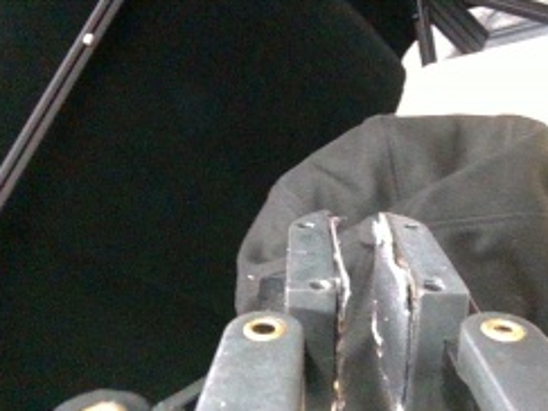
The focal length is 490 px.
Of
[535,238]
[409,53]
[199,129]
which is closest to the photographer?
[535,238]

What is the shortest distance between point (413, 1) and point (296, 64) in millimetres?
435

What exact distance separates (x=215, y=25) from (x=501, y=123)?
3.457 ft

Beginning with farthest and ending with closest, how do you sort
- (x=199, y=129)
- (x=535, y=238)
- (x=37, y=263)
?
(x=199, y=129), (x=37, y=263), (x=535, y=238)

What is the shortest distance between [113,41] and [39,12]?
0.499ft

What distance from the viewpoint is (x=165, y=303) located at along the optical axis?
126.6 cm

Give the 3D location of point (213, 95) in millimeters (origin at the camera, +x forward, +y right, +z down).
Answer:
(1253, -149, -273)

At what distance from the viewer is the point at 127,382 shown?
1.25m

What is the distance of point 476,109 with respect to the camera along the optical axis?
0.59 meters

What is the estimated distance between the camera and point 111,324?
1.22 m

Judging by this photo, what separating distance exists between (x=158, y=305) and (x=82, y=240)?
0.25m

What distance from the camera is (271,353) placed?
0.230 ft

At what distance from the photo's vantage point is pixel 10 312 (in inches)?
44.15

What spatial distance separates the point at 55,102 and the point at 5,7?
20.0 cm

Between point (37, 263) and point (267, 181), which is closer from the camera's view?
point (37, 263)

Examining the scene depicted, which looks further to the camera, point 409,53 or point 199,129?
point 409,53

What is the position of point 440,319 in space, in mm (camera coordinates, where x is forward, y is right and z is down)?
(78, 27, 19)

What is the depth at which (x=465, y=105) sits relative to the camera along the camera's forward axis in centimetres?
61.0

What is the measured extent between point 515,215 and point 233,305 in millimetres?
1156

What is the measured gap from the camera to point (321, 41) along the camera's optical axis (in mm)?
1364

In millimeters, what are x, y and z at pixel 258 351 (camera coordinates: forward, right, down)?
(71, -2, 21)

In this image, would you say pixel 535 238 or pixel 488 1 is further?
pixel 488 1

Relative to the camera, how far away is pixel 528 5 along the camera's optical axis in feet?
4.15
